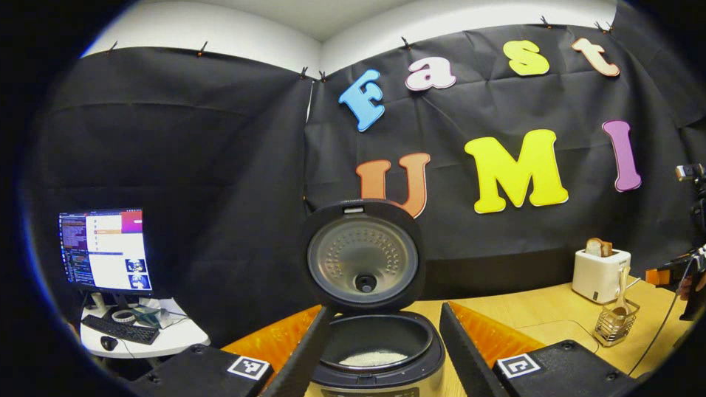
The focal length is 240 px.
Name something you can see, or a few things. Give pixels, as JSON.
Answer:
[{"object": "chopstick holder", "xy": [615, 322]}, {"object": "rice cooker", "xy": [376, 376]}]

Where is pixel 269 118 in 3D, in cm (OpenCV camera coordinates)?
(-39.1, -41.2, 97.5)

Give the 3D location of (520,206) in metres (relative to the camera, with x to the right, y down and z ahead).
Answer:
(0.503, 0.024, 0.583)

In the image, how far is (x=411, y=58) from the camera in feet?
2.800

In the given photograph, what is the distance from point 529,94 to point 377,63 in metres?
0.703

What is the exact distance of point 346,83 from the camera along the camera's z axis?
3.395 ft

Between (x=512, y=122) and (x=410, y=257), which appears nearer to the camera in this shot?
(x=410, y=257)

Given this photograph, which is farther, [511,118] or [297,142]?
[297,142]

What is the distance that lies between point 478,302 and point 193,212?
1049 mm

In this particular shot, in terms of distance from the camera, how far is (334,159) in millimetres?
991

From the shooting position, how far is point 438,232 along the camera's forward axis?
722 millimetres

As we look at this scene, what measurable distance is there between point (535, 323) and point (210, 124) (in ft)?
4.172

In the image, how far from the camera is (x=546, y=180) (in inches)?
21.04

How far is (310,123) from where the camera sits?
1106mm

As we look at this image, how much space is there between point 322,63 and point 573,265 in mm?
1861

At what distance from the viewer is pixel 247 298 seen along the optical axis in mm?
811

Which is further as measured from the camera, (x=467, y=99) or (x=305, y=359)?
(x=467, y=99)

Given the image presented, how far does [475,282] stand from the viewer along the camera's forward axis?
64.3 centimetres
